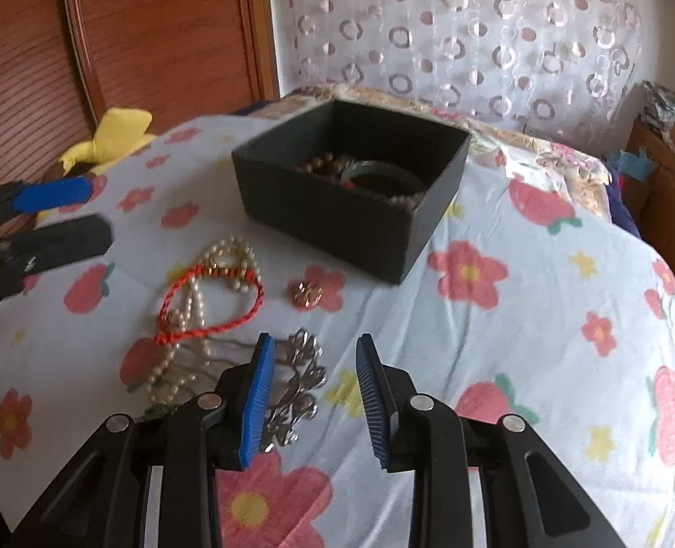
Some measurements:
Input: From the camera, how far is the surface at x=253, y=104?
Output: roughly 1.136 meters
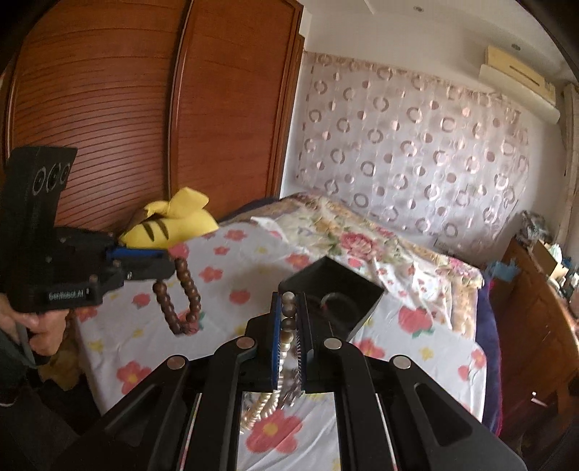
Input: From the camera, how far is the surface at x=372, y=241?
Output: roughly 1.211 meters
